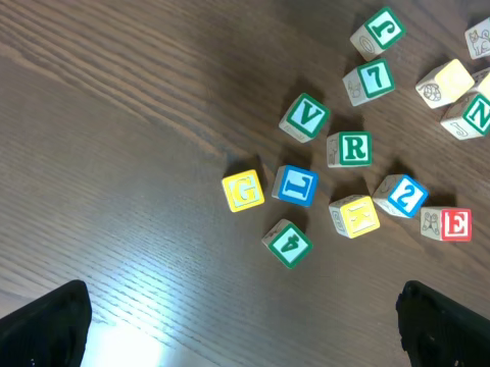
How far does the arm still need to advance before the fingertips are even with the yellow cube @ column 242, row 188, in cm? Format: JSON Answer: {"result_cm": 18.0}
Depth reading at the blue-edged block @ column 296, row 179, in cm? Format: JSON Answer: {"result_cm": 28.6}
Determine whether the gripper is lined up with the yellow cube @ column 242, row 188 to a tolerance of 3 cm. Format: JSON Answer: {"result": false}
